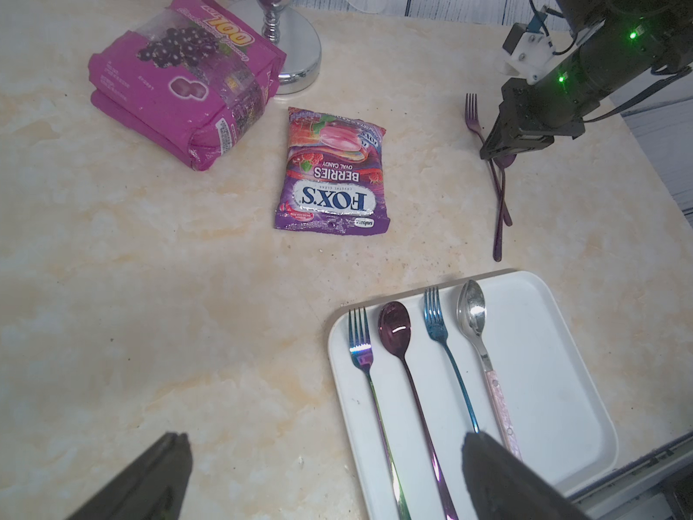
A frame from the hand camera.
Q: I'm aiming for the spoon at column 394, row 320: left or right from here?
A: Right.
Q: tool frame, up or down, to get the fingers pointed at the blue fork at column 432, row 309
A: Down.
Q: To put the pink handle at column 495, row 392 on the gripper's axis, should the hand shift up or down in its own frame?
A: Down.
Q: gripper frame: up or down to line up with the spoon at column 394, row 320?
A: Down.
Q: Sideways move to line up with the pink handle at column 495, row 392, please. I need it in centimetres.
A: 19.5 cm right.
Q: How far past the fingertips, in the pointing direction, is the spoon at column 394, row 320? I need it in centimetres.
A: 18.1 cm.
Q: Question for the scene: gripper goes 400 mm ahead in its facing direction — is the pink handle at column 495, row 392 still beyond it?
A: No.
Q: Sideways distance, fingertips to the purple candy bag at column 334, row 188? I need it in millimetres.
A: 24 mm right.
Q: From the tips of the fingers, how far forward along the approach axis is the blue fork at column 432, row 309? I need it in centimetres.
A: 21.0 cm.
